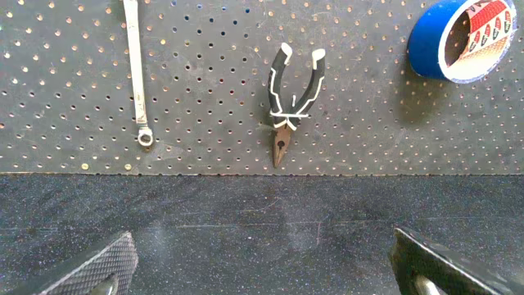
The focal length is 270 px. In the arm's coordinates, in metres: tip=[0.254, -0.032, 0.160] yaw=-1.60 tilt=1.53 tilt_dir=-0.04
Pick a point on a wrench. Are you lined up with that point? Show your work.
Wrench: at (134, 66)
Going straight down, the gripper lands: below the image
Gap right in the image: about -0.150 m
Gap up in the image: about 0.224 m
Image right, in the arm's axes = (cos(yaw), sin(yaw)) = (cos(-1.60), sin(-1.60)) = (-0.029, -1.000)
Image up, in the arm's axes = (-sin(yaw), cos(yaw)) = (1.000, -0.029)
Move = gap right * image right + gap up * image up = -0.150 * (-0.029, -1.000) + 0.224 * (1.000, -0.029) = (0.228, 0.144) m
Goal = tip + move = (0.254, -0.032) + (0.228, 0.144) = (0.482, 0.112) m
Length of the move = sqrt(0.228^2 + 0.144^2) = 0.270 m
Lined up (within 0.02 m)? 0.270 >= 0.02, so no
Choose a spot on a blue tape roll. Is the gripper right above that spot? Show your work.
Blue tape roll: at (458, 40)
Going straight down, the gripper lands: below the image
Gap right in the image: about 0.230 m
Gap up in the image: about 0.303 m
Image right, in the arm's axes = (cos(yaw), sin(yaw)) = (cos(-1.60), sin(-1.60)) = (-0.029, -1.000)
Image up, in the arm's axes = (-sin(yaw), cos(yaw)) = (1.000, -0.029)
Move = gap right * image right + gap up * image up = 0.230 * (-0.029, -1.000) + 0.303 * (1.000, -0.029) = (0.296, -0.239) m
Goal = tip + move = (0.254, -0.032) + (0.296, -0.239) = (0.550, -0.271) m
Length of the move = sqrt(0.296^2 + (-0.239)^2) = 0.380 m
Lined up (within 0.02 m)? 0.380 >= 0.02, so no
